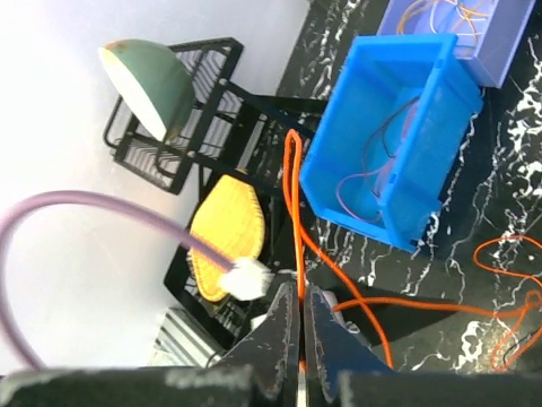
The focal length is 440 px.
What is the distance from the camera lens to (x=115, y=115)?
0.777m

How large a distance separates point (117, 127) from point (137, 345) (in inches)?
17.37

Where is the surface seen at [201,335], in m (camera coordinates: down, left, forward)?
(0.247, 0.130, 0.828)

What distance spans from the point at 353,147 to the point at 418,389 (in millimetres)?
606

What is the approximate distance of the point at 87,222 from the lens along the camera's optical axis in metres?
0.799

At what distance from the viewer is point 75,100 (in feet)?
2.442

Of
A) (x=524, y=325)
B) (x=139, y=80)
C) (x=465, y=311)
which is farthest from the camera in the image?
(x=139, y=80)

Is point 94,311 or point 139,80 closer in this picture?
point 139,80

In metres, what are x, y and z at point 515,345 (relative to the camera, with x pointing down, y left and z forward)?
(0.148, -0.255, 0.432)

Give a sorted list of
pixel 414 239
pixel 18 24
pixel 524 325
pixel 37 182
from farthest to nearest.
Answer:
pixel 37 182 > pixel 18 24 > pixel 414 239 > pixel 524 325

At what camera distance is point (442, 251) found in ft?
1.723

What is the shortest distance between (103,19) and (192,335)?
0.566m

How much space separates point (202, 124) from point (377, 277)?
29.9cm

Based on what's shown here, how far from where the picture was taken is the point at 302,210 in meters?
0.661

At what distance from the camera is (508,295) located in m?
0.452

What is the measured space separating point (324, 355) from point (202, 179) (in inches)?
31.79

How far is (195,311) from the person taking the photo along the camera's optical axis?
77.1 centimetres

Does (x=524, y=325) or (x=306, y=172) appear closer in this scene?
(x=524, y=325)

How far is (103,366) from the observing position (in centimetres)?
88.5

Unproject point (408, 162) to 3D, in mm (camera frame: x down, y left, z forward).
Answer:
(-45, -151, 480)

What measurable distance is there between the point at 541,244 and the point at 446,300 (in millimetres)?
121

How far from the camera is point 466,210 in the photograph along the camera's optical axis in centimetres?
51.7

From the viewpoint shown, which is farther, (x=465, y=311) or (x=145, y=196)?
(x=145, y=196)
